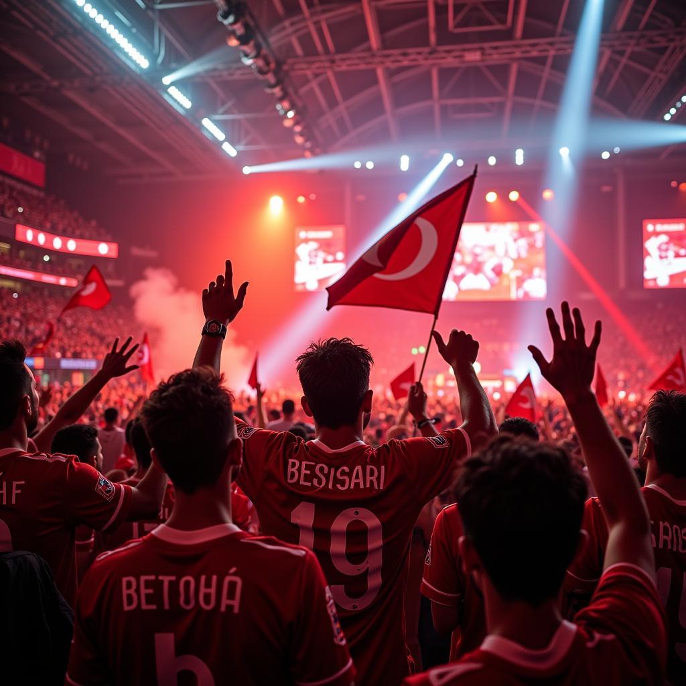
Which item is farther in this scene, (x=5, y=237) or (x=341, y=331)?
(x=341, y=331)

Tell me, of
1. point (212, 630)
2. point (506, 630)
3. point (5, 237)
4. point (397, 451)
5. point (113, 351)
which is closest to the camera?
point (506, 630)

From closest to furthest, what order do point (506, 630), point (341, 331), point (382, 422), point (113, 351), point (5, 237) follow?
point (506, 630)
point (113, 351)
point (382, 422)
point (5, 237)
point (341, 331)

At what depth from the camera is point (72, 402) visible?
2.89m

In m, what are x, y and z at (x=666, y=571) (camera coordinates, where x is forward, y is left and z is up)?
(2.17, -1.11, -0.78)

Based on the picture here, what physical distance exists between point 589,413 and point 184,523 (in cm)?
103

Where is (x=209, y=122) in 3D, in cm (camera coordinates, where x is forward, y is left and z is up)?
(2050, 431, 709)

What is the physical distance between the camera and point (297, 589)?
1.50m

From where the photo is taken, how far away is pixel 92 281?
871 centimetres

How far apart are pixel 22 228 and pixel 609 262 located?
24.2 metres

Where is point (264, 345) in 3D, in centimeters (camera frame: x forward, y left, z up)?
(2916, 358, -11)

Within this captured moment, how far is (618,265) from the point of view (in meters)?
26.9

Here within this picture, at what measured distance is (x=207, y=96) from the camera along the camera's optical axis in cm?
2083

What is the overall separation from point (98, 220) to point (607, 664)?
3150 centimetres

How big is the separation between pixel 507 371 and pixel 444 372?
9.24 ft

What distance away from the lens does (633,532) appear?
142cm

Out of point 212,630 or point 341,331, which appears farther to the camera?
point 341,331

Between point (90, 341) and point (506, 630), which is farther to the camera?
point (90, 341)

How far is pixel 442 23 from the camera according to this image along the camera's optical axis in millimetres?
17266

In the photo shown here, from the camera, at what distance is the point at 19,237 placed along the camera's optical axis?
24969mm

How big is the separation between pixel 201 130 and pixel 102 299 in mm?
13908

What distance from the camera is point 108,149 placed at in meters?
26.6

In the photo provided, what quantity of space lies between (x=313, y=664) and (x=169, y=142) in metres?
24.8
